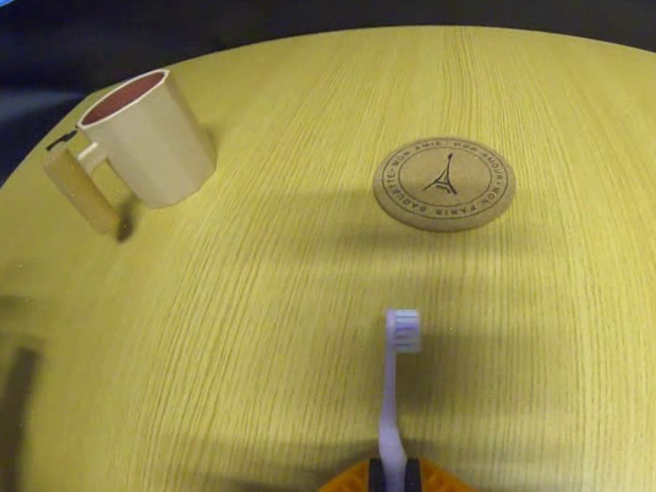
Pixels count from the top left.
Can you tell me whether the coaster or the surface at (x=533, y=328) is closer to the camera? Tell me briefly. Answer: The surface at (x=533, y=328) is closest.
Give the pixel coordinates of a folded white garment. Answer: There isn't a folded white garment in this view.
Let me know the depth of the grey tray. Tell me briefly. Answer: I can't find the grey tray in this picture.
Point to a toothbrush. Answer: (x=392, y=443)
